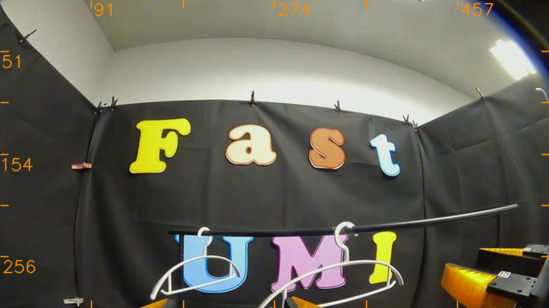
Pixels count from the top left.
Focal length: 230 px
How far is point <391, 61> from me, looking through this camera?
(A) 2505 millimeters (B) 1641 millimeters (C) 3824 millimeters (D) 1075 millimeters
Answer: (A)
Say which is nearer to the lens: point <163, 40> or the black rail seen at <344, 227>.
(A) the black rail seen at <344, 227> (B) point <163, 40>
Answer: (A)
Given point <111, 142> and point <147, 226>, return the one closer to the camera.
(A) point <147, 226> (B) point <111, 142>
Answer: (A)
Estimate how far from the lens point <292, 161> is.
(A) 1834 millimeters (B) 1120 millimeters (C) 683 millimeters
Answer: (B)
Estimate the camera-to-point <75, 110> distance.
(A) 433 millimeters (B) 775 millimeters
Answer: (B)
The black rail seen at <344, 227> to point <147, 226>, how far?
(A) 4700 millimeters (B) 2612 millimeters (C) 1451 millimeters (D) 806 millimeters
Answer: (D)
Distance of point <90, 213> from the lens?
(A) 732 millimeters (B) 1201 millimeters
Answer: (A)
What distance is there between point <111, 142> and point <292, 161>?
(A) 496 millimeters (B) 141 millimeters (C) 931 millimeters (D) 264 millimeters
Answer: (C)
